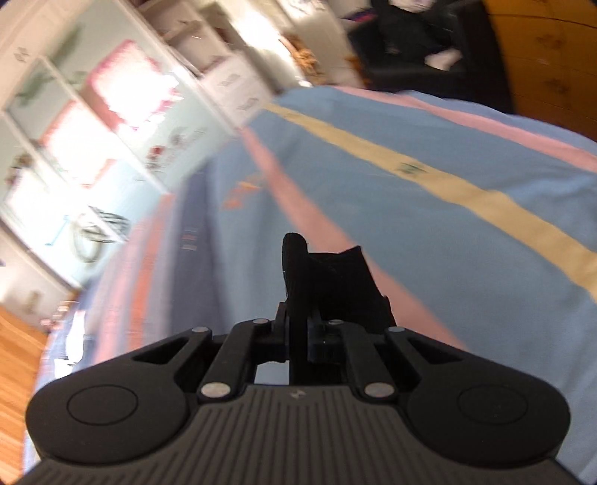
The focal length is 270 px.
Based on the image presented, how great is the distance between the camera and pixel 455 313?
213mm

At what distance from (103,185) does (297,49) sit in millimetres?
3610

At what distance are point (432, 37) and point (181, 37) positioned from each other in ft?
6.51

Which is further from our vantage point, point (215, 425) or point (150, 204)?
point (150, 204)

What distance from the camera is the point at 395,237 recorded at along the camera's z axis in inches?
12.10

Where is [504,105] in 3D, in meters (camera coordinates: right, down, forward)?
(0.741, -0.500, 0.712)

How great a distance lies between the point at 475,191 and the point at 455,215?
42 mm

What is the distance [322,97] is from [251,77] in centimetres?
141.9

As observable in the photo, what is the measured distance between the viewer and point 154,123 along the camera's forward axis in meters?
1.71

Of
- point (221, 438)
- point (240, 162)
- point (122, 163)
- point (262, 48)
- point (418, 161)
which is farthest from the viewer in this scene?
point (262, 48)

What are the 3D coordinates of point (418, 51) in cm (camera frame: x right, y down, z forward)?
(46.8, -75.3, 83.2)

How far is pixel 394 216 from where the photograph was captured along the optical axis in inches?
12.86

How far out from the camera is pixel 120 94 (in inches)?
58.62

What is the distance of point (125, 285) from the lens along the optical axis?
2.489 ft

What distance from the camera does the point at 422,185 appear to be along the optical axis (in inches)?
12.96

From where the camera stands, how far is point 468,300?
211 millimetres

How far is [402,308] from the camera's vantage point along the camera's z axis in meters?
0.25

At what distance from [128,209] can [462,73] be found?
7.564ft

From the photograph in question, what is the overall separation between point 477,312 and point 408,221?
141mm

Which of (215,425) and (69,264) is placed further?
(69,264)

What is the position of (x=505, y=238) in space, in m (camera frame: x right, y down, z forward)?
(0.202, -0.004, 0.219)

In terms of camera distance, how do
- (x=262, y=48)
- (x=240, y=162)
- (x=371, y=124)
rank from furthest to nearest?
(x=262, y=48)
(x=240, y=162)
(x=371, y=124)

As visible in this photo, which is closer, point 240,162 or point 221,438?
point 221,438
